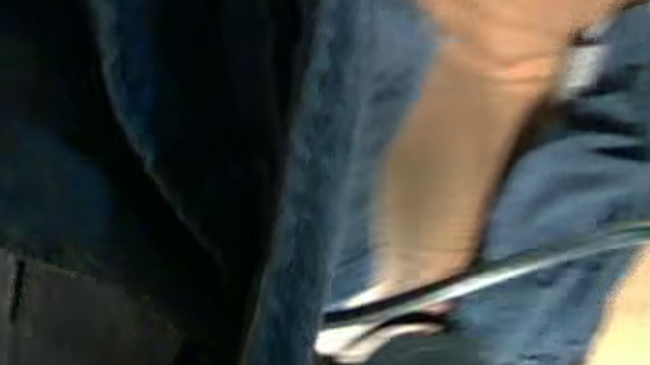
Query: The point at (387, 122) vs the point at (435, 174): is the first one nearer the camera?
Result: Yes.
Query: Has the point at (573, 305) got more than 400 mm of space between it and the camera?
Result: Yes.
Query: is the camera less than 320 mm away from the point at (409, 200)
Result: No.
